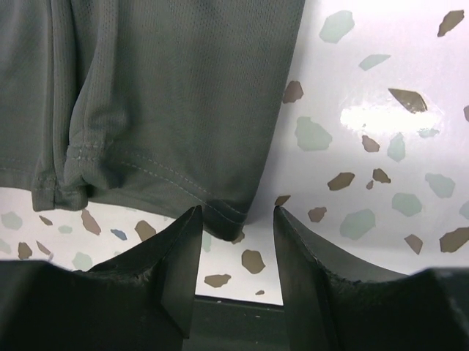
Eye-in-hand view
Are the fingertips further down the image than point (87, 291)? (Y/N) N
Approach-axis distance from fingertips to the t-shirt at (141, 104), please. approximately 4.1 cm
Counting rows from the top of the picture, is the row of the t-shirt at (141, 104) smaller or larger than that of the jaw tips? smaller
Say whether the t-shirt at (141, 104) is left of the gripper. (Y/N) Y
